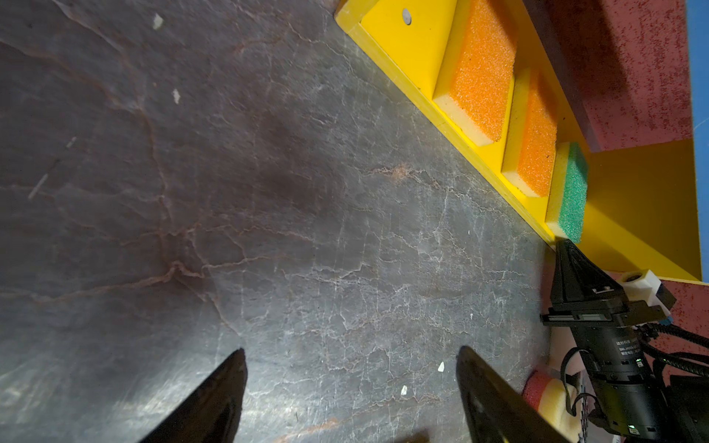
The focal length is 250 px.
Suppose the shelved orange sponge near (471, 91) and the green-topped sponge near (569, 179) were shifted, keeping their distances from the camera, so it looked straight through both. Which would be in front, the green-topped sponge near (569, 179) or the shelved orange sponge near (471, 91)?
the shelved orange sponge
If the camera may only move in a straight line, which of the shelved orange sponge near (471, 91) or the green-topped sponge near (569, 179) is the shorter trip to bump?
the shelved orange sponge
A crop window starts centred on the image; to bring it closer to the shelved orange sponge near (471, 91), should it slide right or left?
right
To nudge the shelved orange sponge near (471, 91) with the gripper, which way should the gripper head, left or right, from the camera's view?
right
